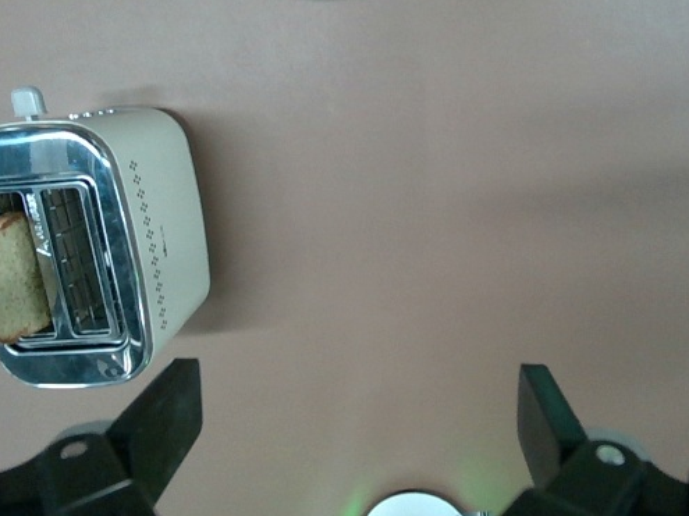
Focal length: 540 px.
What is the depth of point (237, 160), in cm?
63.2
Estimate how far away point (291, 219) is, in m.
0.647
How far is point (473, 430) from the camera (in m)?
0.703
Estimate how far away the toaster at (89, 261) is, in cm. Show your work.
Real size: about 24.7 cm
Opposite edges: (58, 118), (117, 383)
Size in pixels = sqrt((117 - 58)^2 + (383 - 118)^2) = 271 px
Distance = focal length * real size / size in pixels = 540 * 24.7 / 271 = 49.2 cm
